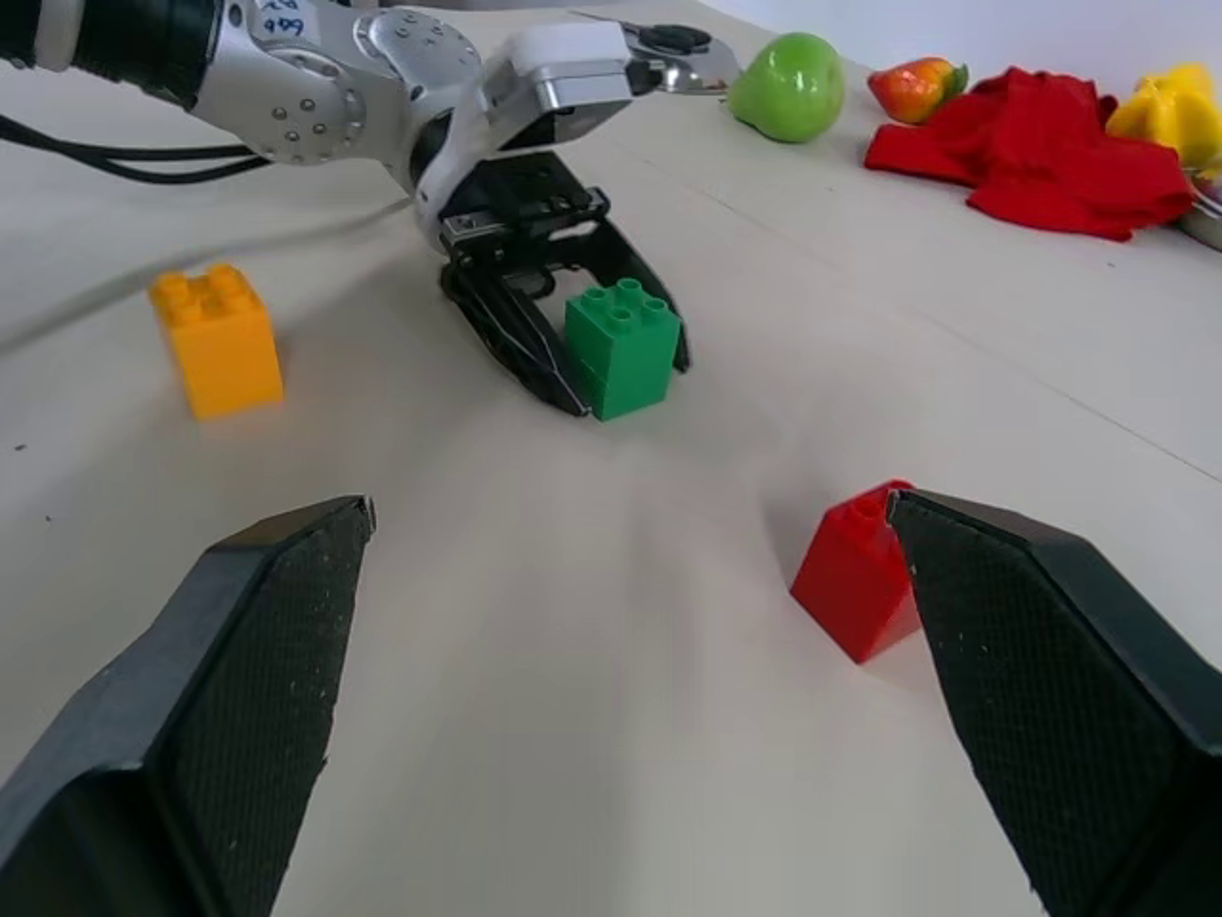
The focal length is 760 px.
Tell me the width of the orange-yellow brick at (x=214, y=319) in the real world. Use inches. 1.2in
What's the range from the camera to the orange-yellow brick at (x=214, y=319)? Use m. 0.247m
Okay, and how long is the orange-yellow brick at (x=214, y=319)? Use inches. 1.8in
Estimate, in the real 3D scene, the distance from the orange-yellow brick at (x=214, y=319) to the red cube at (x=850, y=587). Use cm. 21.8cm
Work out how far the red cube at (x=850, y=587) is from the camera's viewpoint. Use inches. 8.6in
